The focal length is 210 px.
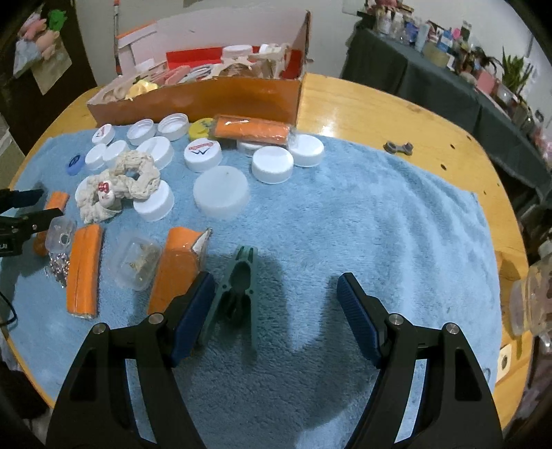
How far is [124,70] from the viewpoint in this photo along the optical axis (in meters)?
0.208

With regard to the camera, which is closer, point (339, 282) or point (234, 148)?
point (339, 282)

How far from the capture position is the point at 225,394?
0.086 metres

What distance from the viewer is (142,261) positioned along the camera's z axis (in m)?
0.113

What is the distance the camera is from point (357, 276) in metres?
0.123

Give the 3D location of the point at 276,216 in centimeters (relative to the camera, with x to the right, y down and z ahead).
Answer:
(0.1, -0.3, 14.3)

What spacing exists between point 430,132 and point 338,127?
16.9cm

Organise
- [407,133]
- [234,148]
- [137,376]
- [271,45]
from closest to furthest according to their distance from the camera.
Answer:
[137,376] < [234,148] < [271,45] < [407,133]

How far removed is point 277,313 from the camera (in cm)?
11.1

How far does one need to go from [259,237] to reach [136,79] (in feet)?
0.863

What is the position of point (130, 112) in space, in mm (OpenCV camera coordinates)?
(-162, -122, 177)

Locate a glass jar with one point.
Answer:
(528,297)

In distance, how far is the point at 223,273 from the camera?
0.122 m

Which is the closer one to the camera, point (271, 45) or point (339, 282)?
point (339, 282)

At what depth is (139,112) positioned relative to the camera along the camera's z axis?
178 millimetres

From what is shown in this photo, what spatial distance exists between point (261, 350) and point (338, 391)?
52 mm

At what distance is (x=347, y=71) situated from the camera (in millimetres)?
869

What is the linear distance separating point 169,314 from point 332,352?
3.45 inches
